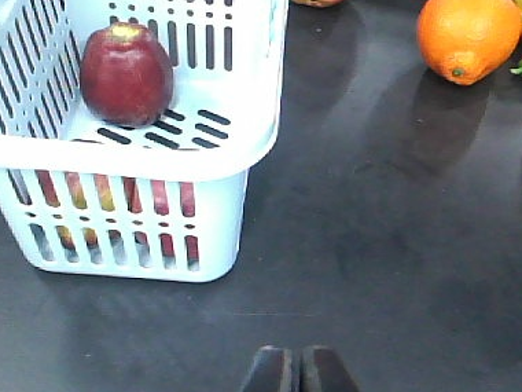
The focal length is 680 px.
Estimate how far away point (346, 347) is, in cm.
46.6
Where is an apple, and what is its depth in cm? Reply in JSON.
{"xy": [127, 73], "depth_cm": 53.0}
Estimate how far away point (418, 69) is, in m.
0.675
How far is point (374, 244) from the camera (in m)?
0.526
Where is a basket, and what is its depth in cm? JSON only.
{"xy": [258, 52], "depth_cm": 43.9}
